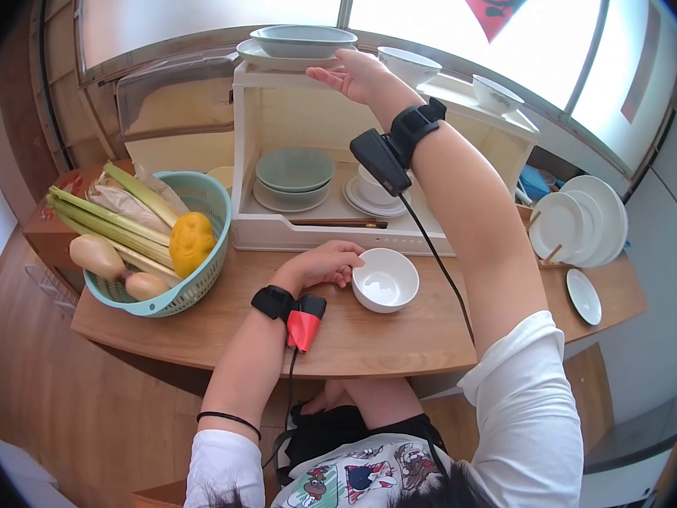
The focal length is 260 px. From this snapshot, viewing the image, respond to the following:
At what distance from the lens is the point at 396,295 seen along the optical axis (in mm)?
405

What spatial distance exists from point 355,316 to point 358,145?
0.252m

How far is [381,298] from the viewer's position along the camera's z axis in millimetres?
399

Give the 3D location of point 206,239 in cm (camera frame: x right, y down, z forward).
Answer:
(-17.0, -1.9, 30.7)

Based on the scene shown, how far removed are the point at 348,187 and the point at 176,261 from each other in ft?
1.179

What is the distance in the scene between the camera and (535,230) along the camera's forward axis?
0.547m

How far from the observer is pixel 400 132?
22.7 centimetres

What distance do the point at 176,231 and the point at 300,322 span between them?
0.204 meters

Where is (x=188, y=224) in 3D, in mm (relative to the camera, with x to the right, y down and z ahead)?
(-195, -38, 299)

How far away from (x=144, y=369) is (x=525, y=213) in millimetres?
1215

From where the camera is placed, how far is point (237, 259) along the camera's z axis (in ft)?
1.371

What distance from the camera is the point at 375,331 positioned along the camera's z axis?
1.235ft

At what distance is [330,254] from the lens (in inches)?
13.75

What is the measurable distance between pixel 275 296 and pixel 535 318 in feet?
0.937

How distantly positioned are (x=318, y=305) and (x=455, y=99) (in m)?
0.458

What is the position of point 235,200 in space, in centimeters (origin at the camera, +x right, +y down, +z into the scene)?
(-16.6, -8.7, 39.3)

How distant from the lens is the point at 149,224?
0.323m

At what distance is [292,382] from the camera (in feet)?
3.004
